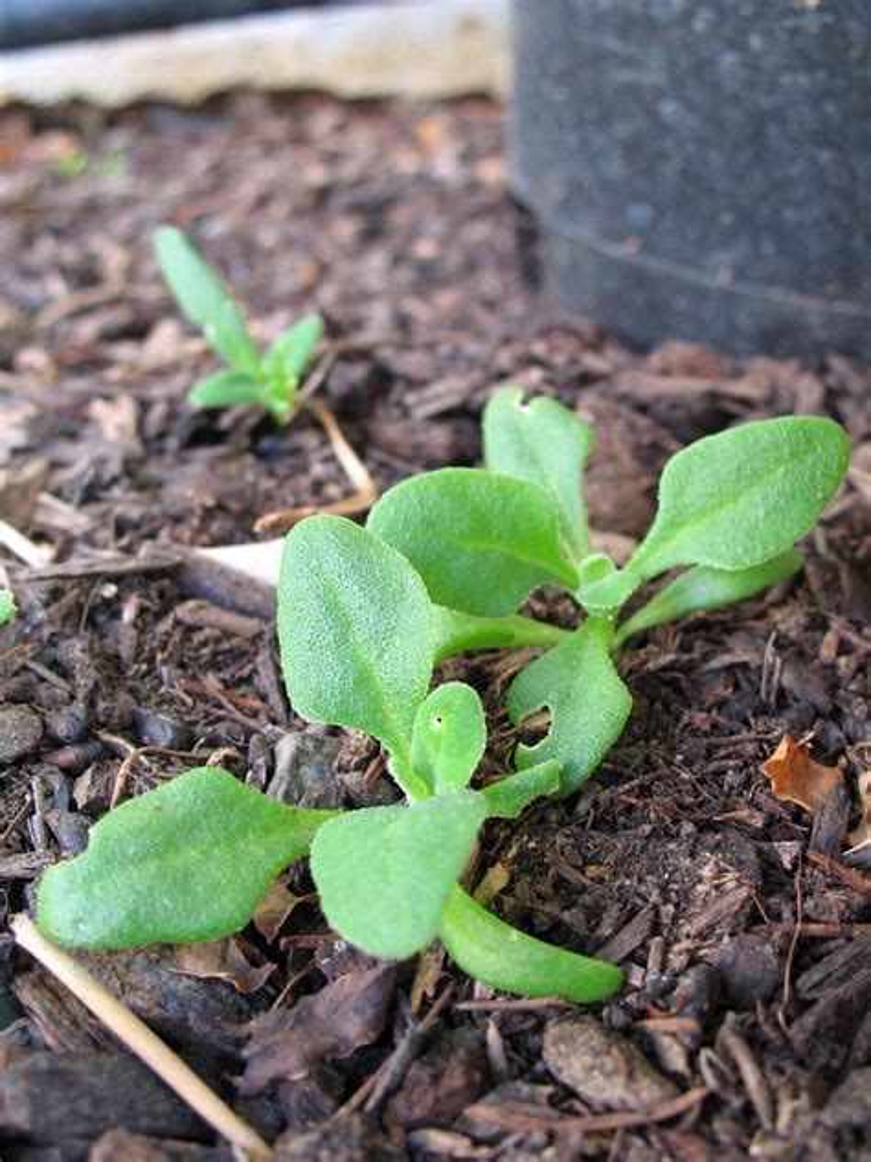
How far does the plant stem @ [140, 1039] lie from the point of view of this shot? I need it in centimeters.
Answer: It's about 25cm away.
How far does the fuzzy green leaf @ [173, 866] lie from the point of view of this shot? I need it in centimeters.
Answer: It's about 25cm away.
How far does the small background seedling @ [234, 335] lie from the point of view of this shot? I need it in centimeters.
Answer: It's about 36cm away.
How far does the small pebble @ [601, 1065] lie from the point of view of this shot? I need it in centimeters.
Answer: It's about 25cm away.
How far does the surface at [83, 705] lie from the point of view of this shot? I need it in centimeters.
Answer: It's about 29cm away.
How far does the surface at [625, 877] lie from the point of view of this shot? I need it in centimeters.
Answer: It's about 27cm away.
